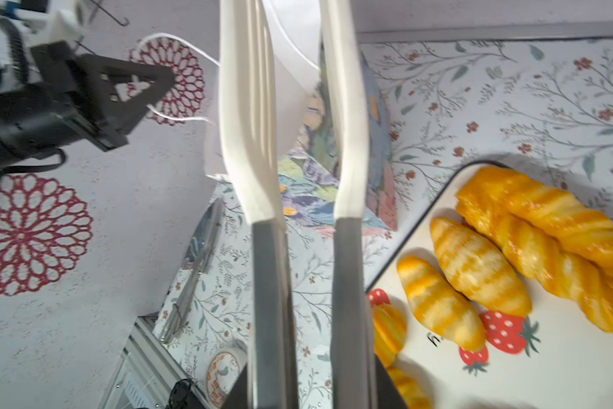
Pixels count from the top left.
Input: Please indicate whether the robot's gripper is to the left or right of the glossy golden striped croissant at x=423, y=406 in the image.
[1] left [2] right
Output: 1
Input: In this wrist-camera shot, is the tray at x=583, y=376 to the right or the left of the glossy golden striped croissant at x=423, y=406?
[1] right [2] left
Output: 1
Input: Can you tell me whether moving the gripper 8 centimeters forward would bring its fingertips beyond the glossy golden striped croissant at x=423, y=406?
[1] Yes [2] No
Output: 2
